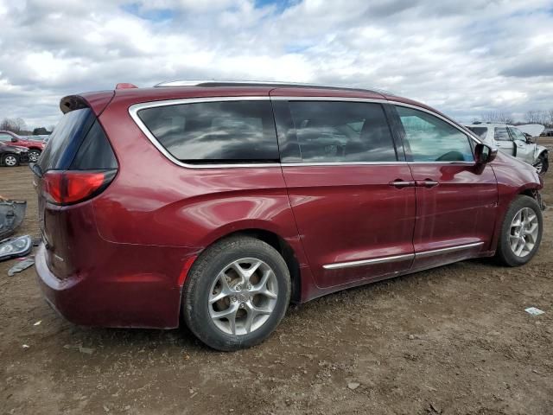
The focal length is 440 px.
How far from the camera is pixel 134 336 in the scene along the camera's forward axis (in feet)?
9.96

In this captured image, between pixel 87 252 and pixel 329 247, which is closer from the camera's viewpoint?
pixel 87 252

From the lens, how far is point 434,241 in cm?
371

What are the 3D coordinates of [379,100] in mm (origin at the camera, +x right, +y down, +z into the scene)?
(832, -860, 3547)

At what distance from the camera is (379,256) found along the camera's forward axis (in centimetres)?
336

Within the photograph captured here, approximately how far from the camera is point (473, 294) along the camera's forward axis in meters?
3.76

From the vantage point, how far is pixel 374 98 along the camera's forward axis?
3.54 m

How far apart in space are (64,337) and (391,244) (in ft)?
8.16

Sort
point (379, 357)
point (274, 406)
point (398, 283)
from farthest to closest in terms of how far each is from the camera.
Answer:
point (398, 283)
point (379, 357)
point (274, 406)

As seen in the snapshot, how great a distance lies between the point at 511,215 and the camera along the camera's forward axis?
4242 millimetres

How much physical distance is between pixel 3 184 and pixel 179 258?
13054 mm

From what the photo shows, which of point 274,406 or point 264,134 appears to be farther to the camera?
point 264,134

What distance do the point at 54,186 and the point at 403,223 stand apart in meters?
2.47

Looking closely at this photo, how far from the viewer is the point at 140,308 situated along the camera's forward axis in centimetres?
256

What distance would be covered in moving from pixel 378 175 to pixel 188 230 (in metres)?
1.53

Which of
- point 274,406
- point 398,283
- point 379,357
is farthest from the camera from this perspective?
point 398,283

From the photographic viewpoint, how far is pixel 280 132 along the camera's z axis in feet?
9.75

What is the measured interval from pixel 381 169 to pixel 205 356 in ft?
6.05

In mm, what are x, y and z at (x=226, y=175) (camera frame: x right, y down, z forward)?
(-303, -192, 2684)

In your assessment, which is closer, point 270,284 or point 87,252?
point 87,252

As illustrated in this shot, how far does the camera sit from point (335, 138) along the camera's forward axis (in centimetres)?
322

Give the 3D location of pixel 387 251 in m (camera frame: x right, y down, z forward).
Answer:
(0.86, 0.34, 3.42)

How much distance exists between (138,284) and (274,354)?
0.97m
